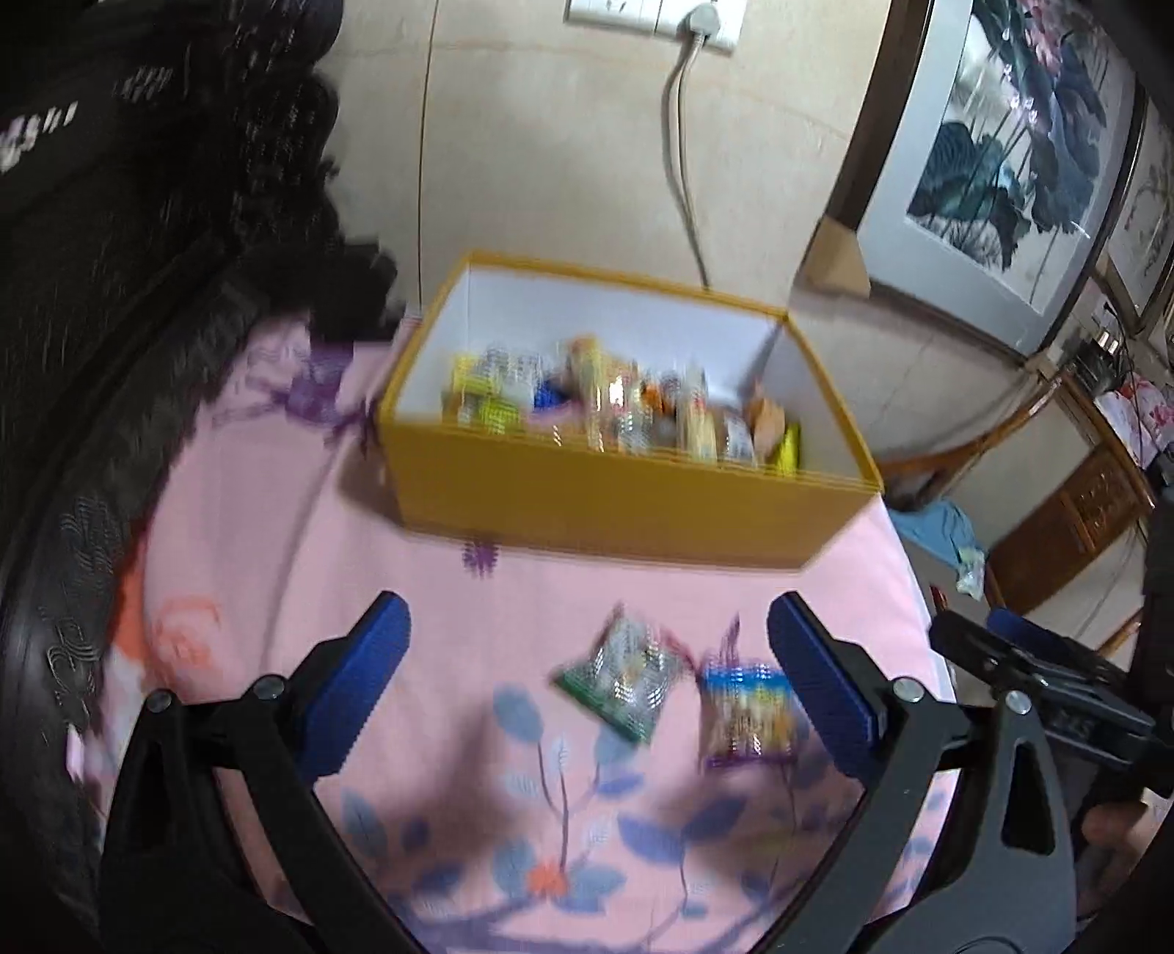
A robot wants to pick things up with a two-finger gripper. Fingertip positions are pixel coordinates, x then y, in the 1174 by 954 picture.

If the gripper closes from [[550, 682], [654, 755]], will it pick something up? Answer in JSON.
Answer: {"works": false, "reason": "slips"}

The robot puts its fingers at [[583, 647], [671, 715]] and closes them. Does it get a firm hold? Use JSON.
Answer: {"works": true}

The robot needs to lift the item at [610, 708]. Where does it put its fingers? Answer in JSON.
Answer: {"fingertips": [[584, 636], [679, 705]]}

